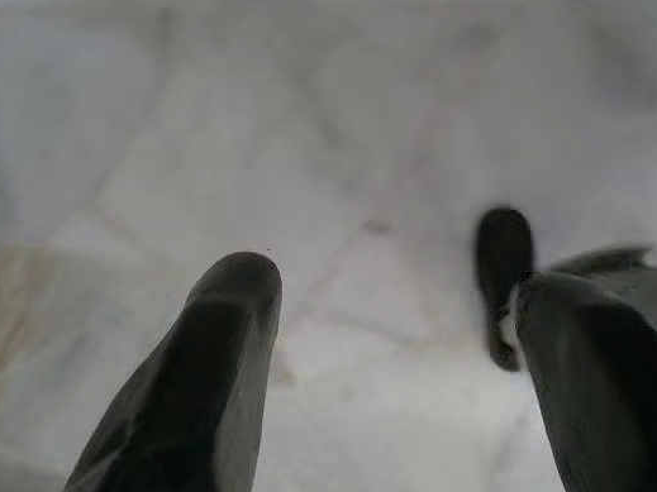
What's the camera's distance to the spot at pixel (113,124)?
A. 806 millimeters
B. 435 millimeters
A. 806 millimeters
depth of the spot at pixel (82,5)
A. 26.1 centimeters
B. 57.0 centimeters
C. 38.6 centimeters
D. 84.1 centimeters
D. 84.1 centimeters
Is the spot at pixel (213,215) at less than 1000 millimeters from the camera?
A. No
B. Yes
B. Yes
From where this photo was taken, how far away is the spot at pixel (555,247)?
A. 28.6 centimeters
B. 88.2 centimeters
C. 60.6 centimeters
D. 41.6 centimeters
C. 60.6 centimeters
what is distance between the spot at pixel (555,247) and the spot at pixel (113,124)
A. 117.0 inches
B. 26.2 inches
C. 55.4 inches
B. 26.2 inches
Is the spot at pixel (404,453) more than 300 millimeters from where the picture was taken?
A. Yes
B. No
A. Yes
